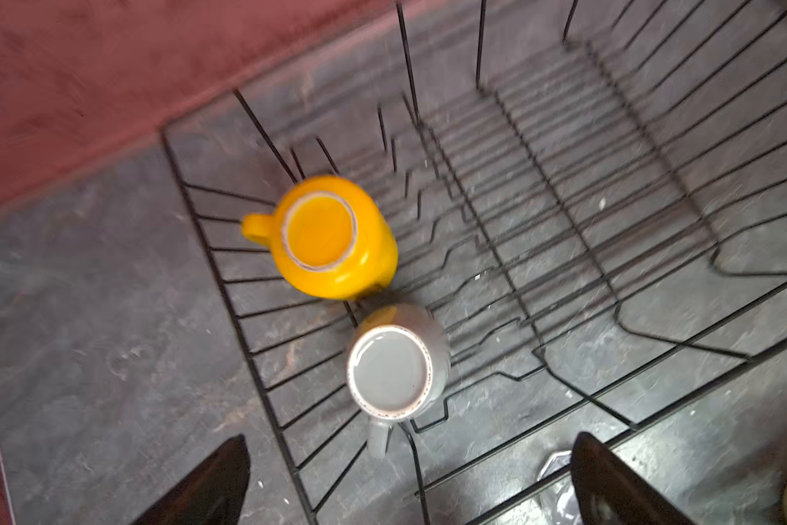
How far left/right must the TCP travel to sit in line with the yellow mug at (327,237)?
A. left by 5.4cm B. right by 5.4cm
A.
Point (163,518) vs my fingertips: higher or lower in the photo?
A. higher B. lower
B.
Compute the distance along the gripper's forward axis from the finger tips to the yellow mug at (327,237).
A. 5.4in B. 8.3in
A.
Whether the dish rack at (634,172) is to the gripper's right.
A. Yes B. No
A.
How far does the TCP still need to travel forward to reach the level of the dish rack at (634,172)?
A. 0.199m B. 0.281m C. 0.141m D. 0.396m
B.
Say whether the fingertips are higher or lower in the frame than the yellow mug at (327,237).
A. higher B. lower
B.
